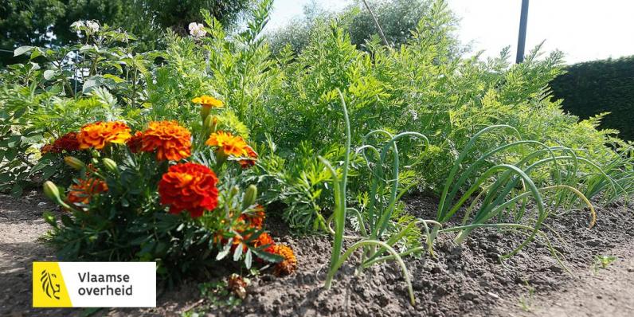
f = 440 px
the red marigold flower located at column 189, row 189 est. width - 5.3 centimeters
